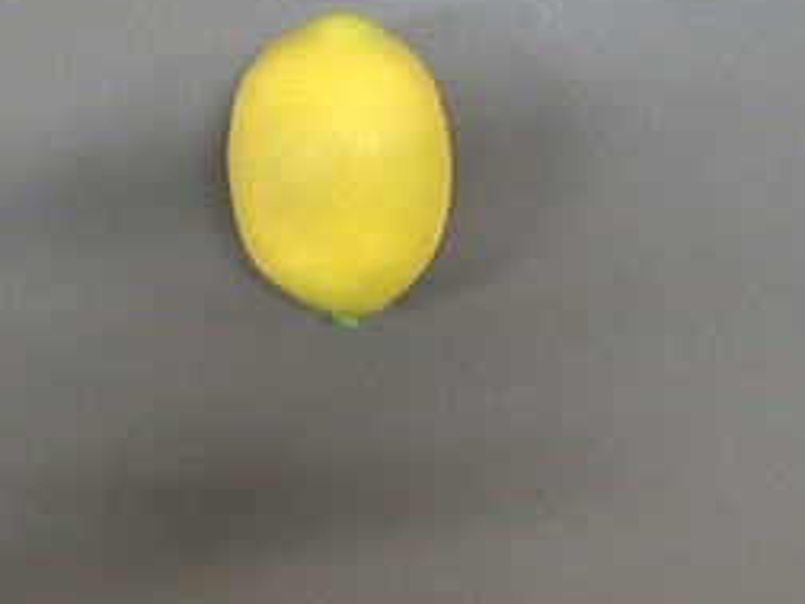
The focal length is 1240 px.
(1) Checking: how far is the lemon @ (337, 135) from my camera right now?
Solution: The camera is 34.2 cm from the lemon @ (337, 135).
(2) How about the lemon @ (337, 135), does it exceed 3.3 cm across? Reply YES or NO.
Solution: YES
